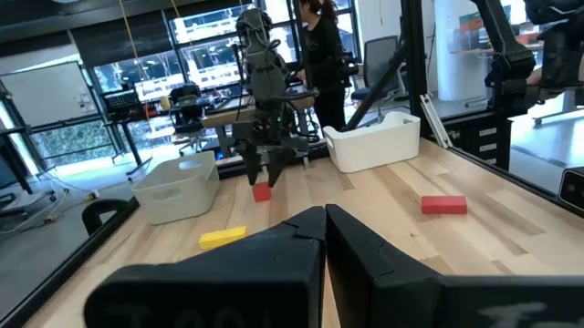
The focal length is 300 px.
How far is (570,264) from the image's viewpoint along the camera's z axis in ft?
0.98

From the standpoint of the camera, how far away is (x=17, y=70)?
3729 millimetres

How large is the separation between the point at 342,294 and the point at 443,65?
4.46 metres

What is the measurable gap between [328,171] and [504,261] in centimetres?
39.2

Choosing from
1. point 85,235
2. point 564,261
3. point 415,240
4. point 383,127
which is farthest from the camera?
point 85,235

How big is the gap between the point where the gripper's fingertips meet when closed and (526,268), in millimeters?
317

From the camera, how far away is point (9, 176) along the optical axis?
3.77 metres

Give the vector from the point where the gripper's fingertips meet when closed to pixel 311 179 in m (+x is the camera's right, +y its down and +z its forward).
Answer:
(0.026, 0.008, 0.539)

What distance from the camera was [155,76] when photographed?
12.575 ft

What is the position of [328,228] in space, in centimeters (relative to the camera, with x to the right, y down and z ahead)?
(1.0, 1.9, 9.1)

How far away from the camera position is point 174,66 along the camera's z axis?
150.59 inches

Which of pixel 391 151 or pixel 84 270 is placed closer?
pixel 84 270

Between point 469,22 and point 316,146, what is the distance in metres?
3.81

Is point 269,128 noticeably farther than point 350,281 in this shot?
Yes

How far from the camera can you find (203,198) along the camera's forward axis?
1.933ft

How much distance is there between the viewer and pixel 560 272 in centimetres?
29.2

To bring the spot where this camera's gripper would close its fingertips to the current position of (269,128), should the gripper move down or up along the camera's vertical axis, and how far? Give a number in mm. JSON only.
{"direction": "up", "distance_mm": 90}

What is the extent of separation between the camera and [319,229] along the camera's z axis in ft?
0.27

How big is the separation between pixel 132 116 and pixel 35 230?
5.392 ft

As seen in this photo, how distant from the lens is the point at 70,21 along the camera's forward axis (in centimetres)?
362.1

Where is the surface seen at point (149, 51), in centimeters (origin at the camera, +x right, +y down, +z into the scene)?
(-186.6, -147.8, 375.3)

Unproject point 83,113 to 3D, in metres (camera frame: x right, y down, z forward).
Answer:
(-2.836, -0.717, 3.922)

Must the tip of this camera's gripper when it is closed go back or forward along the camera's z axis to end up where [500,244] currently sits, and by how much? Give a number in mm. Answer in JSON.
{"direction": "forward", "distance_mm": 236}

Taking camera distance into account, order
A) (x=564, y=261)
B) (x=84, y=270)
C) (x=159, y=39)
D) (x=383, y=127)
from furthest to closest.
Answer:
(x=159, y=39), (x=383, y=127), (x=84, y=270), (x=564, y=261)

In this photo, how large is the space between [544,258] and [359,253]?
1.182ft

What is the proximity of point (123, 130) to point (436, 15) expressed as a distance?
4.34 m

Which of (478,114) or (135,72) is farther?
(135,72)
